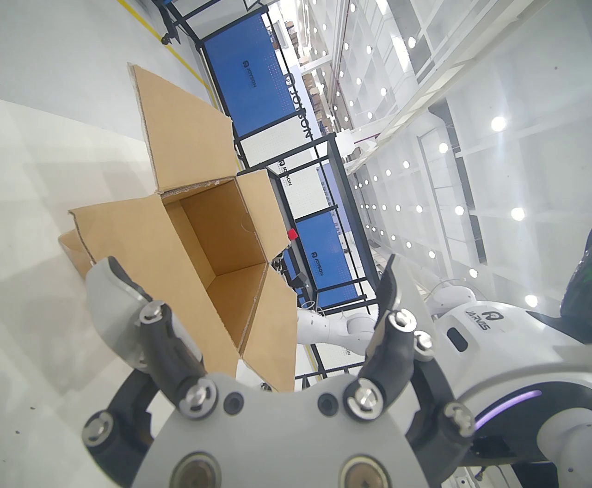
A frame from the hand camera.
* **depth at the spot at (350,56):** 5.01 m
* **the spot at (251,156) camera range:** 3.32 m
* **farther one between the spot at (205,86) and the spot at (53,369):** the spot at (205,86)
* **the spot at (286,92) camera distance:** 3.05 m
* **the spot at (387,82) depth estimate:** 4.61 m
